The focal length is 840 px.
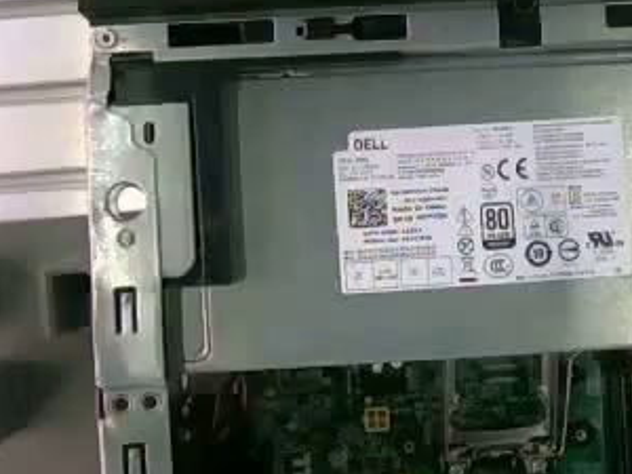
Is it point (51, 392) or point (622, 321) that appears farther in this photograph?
point (51, 392)

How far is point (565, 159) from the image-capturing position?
0.220 meters

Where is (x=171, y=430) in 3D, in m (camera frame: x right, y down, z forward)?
(-0.036, 0.048, 0.211)

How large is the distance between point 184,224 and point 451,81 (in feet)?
0.259

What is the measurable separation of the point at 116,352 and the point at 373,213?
0.074 metres

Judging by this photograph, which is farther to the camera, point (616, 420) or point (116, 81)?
point (616, 420)

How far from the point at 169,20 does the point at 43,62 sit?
0.630ft

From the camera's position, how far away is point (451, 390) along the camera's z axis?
0.356 meters

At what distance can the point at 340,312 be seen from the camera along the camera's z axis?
8.64 inches

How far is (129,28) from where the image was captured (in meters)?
0.209

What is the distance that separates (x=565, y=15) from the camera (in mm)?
210

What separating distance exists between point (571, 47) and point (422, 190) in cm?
5.4

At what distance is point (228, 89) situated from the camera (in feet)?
0.704

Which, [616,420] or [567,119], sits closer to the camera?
[567,119]

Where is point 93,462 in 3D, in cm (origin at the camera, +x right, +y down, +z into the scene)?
(-9.7, 9.9, 37.1)

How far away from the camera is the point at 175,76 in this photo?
209 mm

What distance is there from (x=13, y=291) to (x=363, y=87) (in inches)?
8.67

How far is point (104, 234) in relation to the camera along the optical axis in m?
0.205

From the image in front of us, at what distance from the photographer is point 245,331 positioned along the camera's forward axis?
8.62 inches

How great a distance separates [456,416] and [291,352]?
16.0 centimetres

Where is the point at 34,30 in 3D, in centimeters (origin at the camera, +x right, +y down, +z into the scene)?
(-12.8, -9.4, 37.8)
